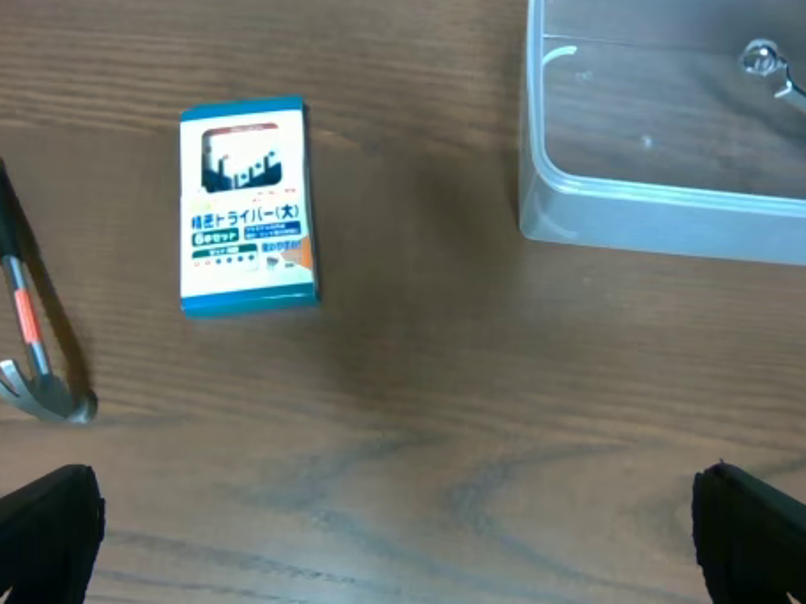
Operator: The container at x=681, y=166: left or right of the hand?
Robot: right
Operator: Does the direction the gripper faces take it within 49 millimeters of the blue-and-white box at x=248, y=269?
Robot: nope
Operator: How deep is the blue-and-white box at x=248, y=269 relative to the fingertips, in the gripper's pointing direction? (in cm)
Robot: 23.0 centimeters
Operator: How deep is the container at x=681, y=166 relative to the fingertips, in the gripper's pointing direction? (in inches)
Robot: 12.1 inches
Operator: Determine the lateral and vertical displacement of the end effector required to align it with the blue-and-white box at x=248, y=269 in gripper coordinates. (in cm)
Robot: left: 9.6 centimeters and down: 6.3 centimeters
